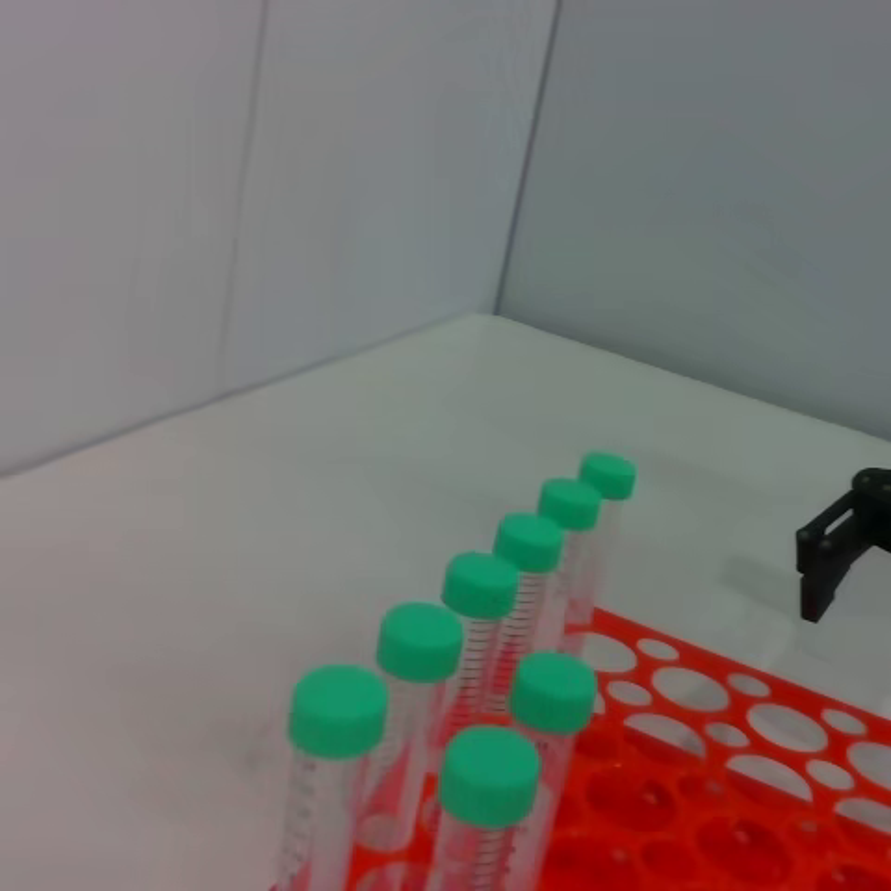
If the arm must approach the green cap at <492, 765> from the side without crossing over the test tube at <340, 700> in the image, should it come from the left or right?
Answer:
Right.
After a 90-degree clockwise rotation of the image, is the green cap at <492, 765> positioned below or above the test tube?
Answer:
Below.
